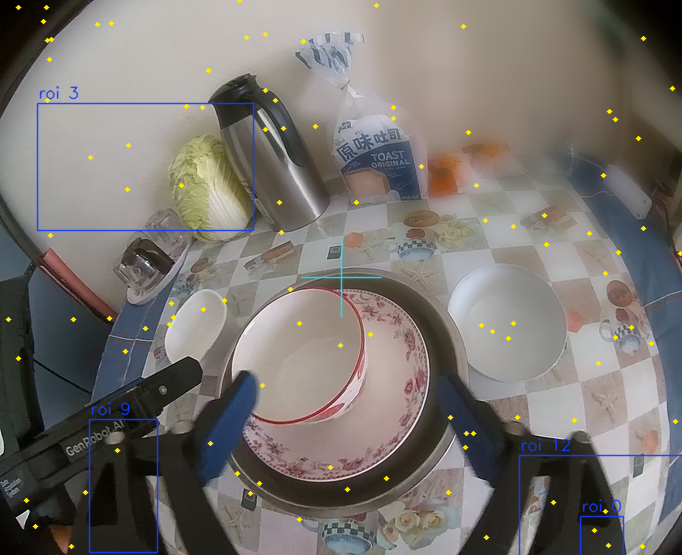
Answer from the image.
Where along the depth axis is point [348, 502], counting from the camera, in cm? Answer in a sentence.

Point [348, 502] lies at roughly 14.1 centimeters from the camera.

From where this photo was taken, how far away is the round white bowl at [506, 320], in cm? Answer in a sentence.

The z-distance from the camera to the round white bowl at [506, 320] is 22.3 centimeters.

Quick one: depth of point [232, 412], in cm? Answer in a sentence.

From the lens, point [232, 412] is about 8.2 centimeters away.

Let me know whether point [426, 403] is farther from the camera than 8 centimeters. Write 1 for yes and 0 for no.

1

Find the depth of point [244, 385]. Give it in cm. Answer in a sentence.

Point [244, 385] is at a depth of 9.5 centimeters.

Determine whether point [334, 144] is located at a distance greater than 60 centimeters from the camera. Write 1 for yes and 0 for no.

0

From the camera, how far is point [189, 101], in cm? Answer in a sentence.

Along the camera's viewing axis, point [189, 101] is 35.1 centimeters out.

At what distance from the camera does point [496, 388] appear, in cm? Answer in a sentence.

The range from the camera to point [496, 388] is 21.1 centimeters.

